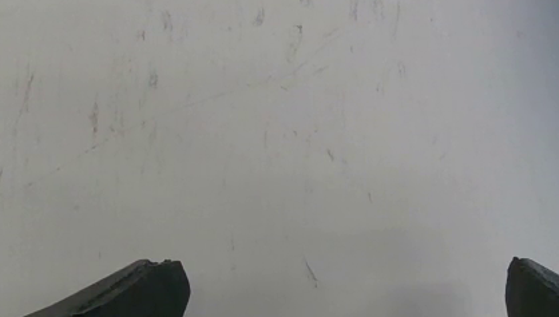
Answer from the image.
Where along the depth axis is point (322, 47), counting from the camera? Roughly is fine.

Point (322, 47) lies at roughly 236 mm from the camera.

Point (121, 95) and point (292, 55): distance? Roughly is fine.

Straight-line distance, point (121, 95) to point (292, 55): 68 mm.

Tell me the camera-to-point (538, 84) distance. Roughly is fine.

From the viewpoint of this photo, point (538, 84) is 220 mm away.

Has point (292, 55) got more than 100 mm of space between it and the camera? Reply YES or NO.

YES

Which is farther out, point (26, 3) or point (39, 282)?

Looking at point (26, 3) and point (39, 282), the one further back is point (26, 3).

